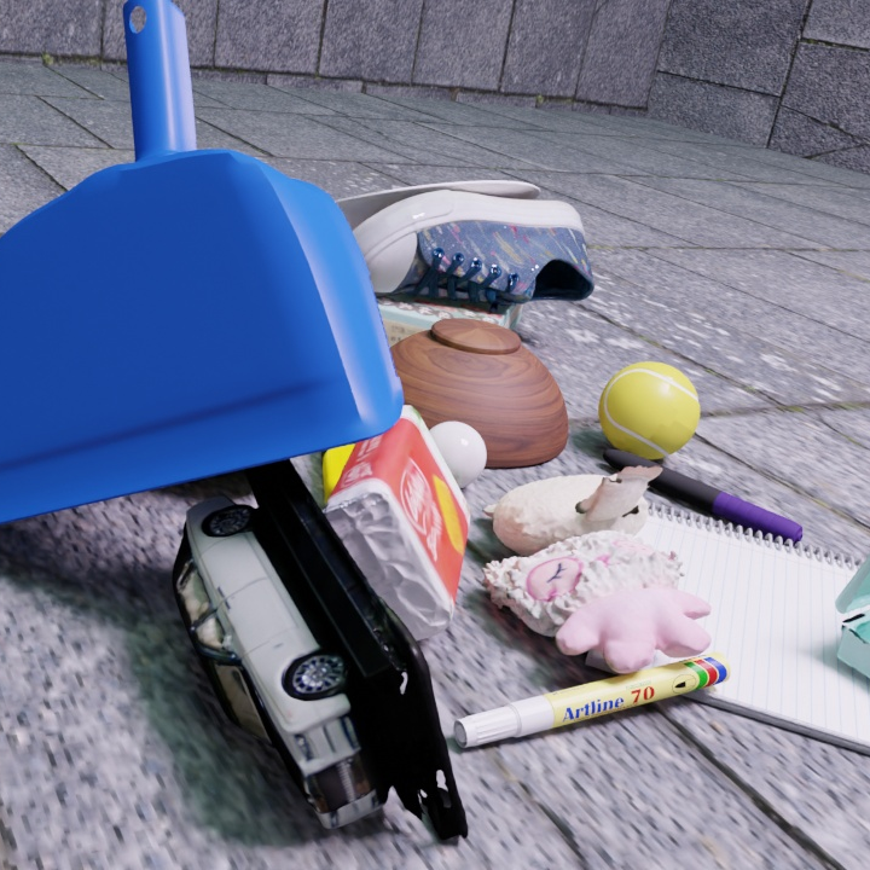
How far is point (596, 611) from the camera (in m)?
0.49
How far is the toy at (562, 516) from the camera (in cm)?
58.6
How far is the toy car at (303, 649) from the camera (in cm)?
44.0
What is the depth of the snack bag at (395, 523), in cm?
53.4
